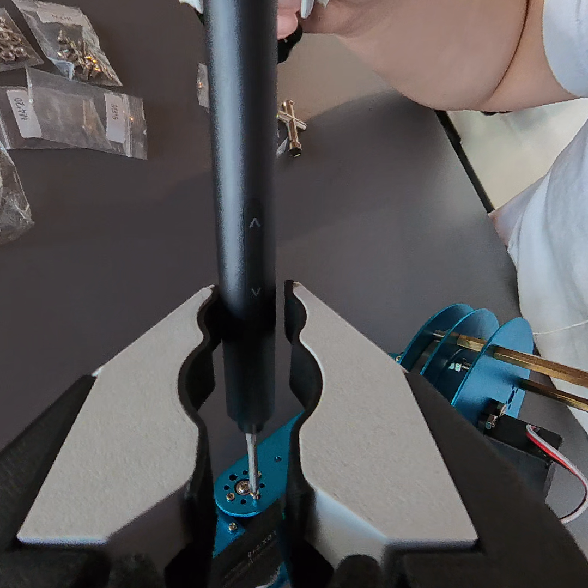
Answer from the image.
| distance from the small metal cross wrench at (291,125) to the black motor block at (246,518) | 268mm |
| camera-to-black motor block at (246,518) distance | 160mm |
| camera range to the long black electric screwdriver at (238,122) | 106mm |
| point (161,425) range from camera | 78mm |
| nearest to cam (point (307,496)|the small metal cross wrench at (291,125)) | point (307,496) |
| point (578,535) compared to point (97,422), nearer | point (97,422) |
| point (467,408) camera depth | 203mm |
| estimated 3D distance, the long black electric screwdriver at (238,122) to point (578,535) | 371mm |
